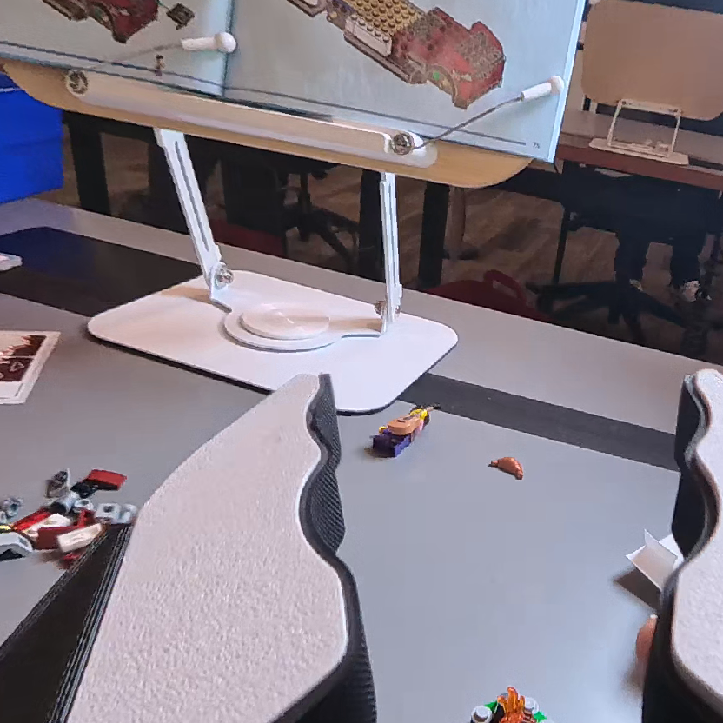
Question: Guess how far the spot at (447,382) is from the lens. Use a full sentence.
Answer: Judging by eye, the spot at (447,382) is 48.9 cm from the camera.

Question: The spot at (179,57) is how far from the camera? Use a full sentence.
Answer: The spot at (179,57) lies at roughly 43.3 cm from the camera.

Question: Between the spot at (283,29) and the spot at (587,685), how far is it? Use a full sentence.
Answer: The spot at (283,29) lies at a distance from the spot at (587,685) of about 36.7 cm.

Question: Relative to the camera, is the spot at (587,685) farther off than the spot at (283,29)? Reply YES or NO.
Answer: NO

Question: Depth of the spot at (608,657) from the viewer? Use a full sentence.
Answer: Seen from the camera, the spot at (608,657) lies at a depth of 26.9 cm.

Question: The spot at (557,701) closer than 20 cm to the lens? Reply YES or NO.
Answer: NO

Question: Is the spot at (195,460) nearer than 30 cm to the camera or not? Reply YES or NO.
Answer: YES

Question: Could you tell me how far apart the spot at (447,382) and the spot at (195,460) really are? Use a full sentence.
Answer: The distance of the spot at (447,382) from the spot at (195,460) is about 39.1 cm.

